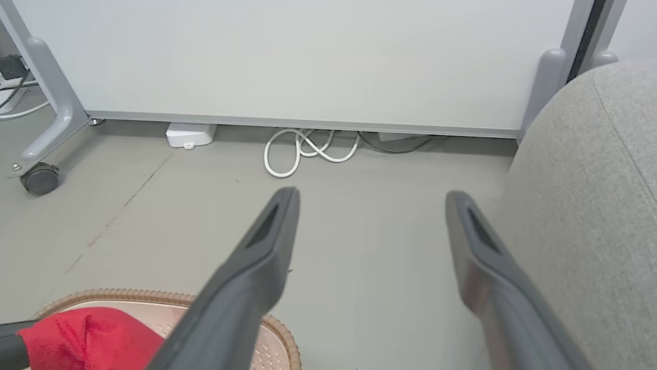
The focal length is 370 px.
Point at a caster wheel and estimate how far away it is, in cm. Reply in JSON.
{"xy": [42, 178], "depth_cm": 68.5}
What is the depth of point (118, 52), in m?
0.676
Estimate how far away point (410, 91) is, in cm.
66.6
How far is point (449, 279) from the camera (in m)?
0.550
